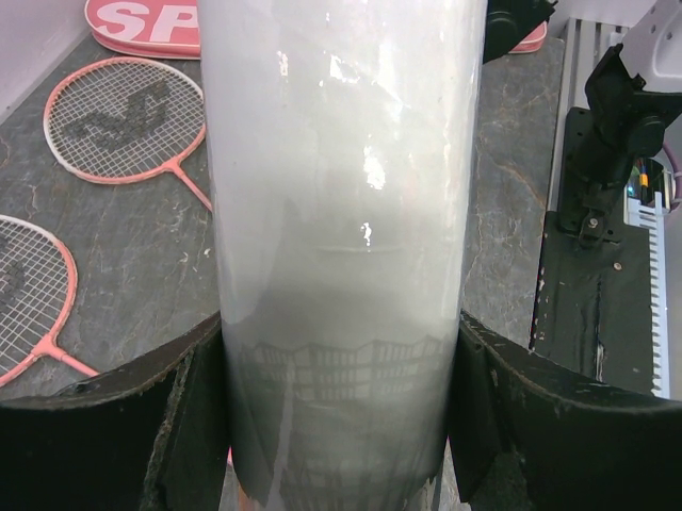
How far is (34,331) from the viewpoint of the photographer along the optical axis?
1.346ft

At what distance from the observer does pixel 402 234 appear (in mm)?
86

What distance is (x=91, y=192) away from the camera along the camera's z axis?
1.626 feet

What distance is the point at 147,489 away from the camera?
2.82 inches

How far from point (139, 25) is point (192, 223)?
13.82 inches

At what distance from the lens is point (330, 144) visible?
0.078 metres

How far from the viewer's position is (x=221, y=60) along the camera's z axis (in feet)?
0.263

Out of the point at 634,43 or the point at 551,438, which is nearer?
the point at 551,438

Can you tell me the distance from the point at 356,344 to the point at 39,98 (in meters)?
0.685

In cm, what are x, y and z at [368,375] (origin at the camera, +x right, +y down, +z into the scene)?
(0.5, 2.6, 9.1)

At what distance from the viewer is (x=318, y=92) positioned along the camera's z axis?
0.075 meters

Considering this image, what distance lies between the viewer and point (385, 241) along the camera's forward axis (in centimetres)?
8.5

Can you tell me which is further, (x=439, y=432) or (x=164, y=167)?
(x=164, y=167)

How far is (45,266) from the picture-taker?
44.4 centimetres

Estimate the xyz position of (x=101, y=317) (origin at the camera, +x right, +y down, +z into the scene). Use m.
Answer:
(-0.251, 0.062, 0.423)

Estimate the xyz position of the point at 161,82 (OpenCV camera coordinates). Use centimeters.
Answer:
(-25.9, -24.4, 57.7)

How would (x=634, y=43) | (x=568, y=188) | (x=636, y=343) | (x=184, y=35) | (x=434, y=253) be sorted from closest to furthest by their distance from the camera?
1. (x=434, y=253)
2. (x=634, y=43)
3. (x=636, y=343)
4. (x=568, y=188)
5. (x=184, y=35)

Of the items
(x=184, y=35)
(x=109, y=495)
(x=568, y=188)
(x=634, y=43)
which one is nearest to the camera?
(x=109, y=495)

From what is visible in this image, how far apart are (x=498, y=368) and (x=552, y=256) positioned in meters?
0.417

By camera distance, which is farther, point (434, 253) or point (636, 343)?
point (636, 343)

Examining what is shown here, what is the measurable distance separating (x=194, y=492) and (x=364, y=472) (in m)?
0.038

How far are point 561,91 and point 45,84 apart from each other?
2.380 ft

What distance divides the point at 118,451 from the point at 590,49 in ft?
2.518
